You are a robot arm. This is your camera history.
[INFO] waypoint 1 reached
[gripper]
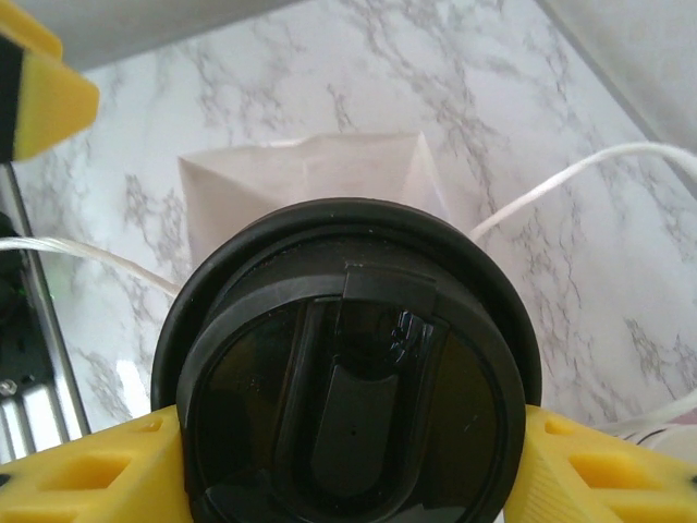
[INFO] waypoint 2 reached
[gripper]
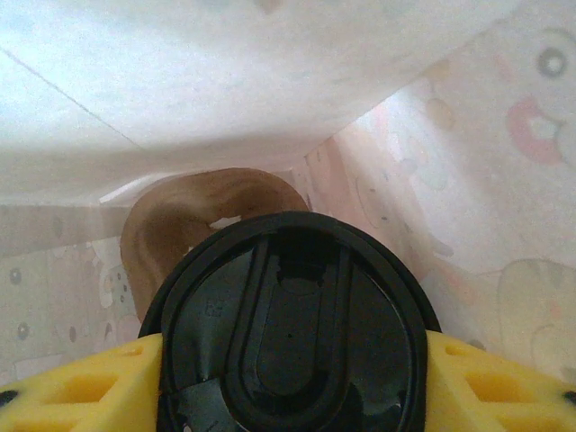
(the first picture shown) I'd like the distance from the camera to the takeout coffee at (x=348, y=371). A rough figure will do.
8 centimeters.

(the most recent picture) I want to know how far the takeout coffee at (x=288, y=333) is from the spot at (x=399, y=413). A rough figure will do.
3 centimeters.

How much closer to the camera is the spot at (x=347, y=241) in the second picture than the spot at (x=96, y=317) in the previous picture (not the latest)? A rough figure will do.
34 centimeters.

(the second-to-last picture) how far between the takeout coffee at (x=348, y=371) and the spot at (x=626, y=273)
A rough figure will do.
50 centimeters.

